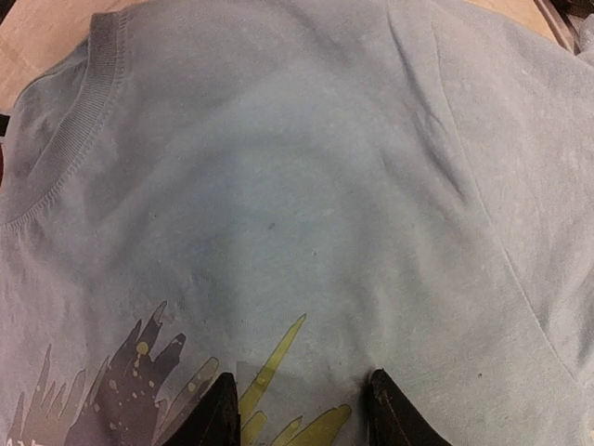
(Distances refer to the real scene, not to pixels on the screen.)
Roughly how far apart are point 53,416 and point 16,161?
0.132 m

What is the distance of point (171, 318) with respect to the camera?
0.343 feet

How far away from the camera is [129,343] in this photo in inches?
4.10

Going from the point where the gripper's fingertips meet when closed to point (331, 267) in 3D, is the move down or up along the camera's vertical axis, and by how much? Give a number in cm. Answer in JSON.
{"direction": "up", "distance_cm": 3.7}

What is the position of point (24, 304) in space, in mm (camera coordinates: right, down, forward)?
(-130, 38, 114)

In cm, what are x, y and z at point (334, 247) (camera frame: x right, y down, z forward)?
(1.2, 0.8, 10.4)

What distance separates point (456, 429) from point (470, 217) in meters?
0.071

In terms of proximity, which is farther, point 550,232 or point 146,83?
point 146,83

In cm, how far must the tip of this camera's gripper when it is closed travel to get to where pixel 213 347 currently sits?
3.1

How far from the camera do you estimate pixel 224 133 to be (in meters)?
0.118

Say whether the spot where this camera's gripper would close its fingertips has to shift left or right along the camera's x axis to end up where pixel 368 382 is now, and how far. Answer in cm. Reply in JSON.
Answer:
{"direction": "right", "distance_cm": 2.1}

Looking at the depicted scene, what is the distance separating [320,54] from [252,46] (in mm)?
30

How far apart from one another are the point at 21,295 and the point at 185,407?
99 millimetres

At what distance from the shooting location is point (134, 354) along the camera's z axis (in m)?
0.103

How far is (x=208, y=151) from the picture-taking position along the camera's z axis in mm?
117

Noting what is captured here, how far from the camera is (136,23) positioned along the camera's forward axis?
0.147 metres

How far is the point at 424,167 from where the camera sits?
0.347 ft

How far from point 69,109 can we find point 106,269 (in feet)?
0.305

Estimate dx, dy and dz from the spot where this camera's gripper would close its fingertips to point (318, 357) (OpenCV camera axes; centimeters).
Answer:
(0.5, -0.9, 0.1)

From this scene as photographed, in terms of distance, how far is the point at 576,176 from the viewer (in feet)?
0.307

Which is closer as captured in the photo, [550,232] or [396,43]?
[550,232]

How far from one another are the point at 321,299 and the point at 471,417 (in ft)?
0.215

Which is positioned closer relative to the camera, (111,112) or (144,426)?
(144,426)

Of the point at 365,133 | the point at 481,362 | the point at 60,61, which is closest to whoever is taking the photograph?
the point at 481,362

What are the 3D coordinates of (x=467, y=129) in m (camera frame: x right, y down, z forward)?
(0.063, -0.035, 0.107)

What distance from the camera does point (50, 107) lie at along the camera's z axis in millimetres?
140

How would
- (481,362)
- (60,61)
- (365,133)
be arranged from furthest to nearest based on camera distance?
(60,61)
(365,133)
(481,362)
